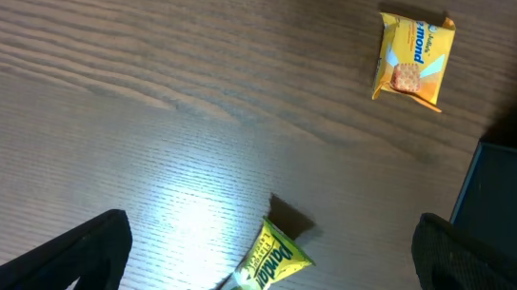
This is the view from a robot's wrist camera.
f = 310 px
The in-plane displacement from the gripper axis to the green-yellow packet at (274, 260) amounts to 5 mm right and 140 mm down.
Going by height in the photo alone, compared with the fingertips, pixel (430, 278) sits lower.
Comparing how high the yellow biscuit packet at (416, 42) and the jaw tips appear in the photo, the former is higher.
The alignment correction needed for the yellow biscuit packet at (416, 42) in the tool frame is 115 mm right and 21 mm up.
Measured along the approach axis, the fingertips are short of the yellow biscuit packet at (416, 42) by 173 mm.
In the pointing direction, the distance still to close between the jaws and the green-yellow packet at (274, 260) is 103 mm.
